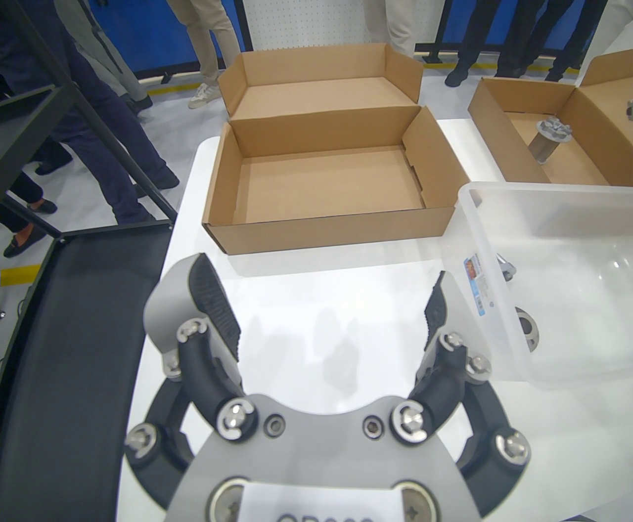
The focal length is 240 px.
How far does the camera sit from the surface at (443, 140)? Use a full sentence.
By my estimate, the surface at (443, 140) is 0.315 metres from the camera.
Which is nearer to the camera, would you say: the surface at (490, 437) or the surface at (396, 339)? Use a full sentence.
Weighing the surface at (490, 437) against the surface at (396, 339) for camera distance, the nearer is the surface at (490, 437).
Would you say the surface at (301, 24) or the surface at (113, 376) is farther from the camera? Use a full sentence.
Depth comparison of the surface at (301, 24) and the surface at (113, 376): the farther is the surface at (301, 24).
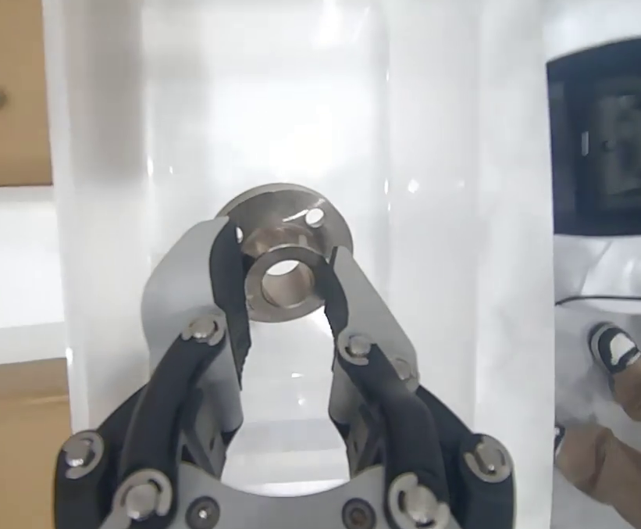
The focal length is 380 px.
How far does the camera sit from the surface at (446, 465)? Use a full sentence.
By my estimate, the surface at (446, 465) is 0.078 metres from the camera.
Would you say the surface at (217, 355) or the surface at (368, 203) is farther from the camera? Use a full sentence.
Depth comparison of the surface at (217, 355) and the surface at (368, 203): the farther is the surface at (368, 203).
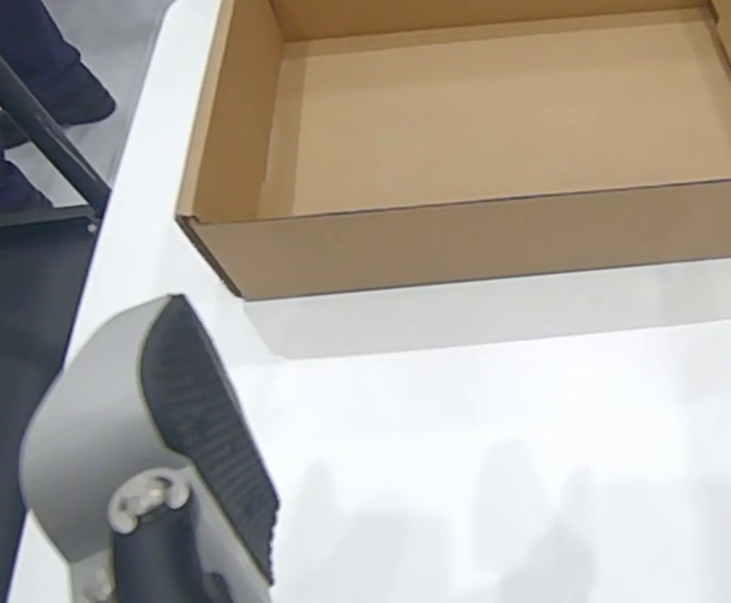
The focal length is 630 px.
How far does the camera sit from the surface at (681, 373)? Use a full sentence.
By my estimate, the surface at (681, 373) is 0.270 metres from the camera.
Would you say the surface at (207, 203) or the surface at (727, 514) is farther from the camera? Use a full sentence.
Depth comparison of the surface at (207, 203) and the surface at (727, 514): the farther is the surface at (207, 203).
